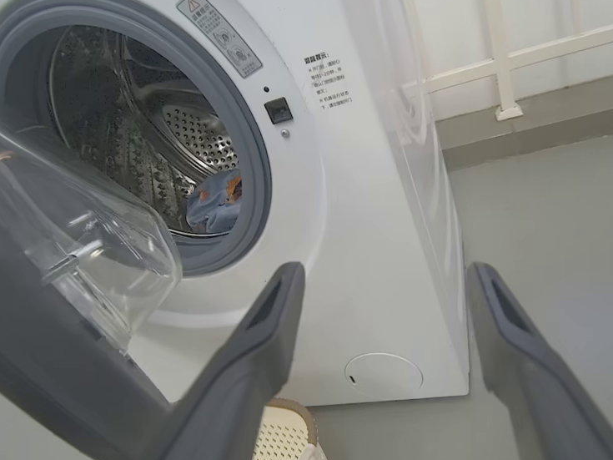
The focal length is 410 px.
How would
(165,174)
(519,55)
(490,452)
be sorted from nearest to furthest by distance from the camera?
(490,452) → (165,174) → (519,55)

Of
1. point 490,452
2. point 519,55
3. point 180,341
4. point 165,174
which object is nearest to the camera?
point 490,452

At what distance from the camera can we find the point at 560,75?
89.1 cm

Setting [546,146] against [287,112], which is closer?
[287,112]

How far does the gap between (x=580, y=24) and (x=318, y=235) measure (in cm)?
85.6

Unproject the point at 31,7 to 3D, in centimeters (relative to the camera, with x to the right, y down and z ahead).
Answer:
(-23.5, -19.2, 36.7)

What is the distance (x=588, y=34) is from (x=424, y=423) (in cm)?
89.1

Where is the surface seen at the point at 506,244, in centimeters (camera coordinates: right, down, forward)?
(36.7, 2.8, 69.6)

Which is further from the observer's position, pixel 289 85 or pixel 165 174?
pixel 165 174

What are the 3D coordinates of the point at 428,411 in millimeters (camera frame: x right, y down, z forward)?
(157, 232, 510)

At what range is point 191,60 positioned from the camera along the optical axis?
14.10 inches

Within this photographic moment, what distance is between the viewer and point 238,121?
383 mm

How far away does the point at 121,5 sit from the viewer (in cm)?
34.4

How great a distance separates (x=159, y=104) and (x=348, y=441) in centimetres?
59.2

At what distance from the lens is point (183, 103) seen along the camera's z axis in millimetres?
692

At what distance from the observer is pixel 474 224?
30.85 inches

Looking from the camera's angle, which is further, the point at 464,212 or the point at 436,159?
the point at 464,212

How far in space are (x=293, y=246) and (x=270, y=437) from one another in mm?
236

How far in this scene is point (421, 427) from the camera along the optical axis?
1.634ft

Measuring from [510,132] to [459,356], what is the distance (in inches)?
24.44

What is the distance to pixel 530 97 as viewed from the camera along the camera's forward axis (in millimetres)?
938

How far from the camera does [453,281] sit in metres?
0.512

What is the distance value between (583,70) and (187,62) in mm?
964
